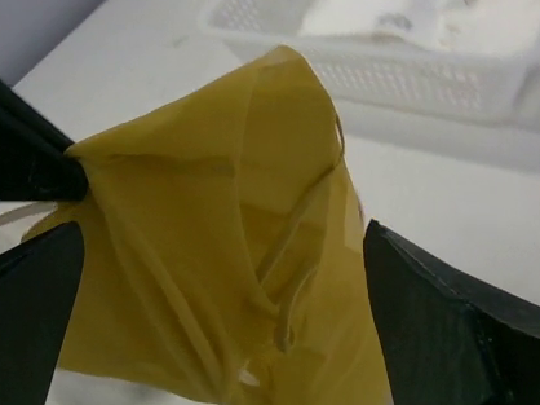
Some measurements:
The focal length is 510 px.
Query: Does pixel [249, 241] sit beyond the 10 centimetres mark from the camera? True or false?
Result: True.
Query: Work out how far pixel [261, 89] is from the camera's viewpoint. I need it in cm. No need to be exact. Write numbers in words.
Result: Eighteen centimetres.
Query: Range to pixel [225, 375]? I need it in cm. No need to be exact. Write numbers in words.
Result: Twenty-two centimetres.
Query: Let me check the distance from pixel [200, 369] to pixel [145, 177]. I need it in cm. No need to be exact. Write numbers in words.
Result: Eight centimetres.
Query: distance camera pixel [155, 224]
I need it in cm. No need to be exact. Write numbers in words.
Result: Eighteen centimetres.
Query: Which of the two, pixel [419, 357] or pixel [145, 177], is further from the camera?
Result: Pixel [145, 177].
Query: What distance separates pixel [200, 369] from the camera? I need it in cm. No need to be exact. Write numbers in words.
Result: Twenty-one centimetres.
